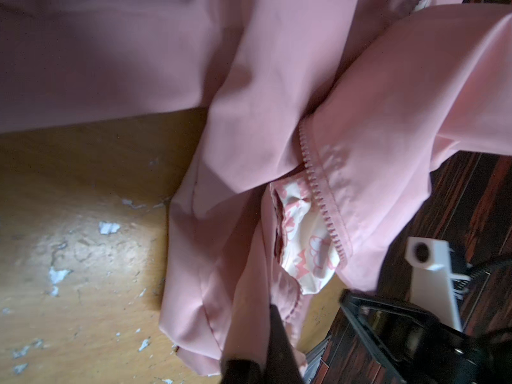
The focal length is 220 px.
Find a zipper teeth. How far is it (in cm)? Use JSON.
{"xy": [317, 194], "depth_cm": 11.3}
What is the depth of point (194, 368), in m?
0.176
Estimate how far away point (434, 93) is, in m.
0.098
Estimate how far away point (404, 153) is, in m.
0.103
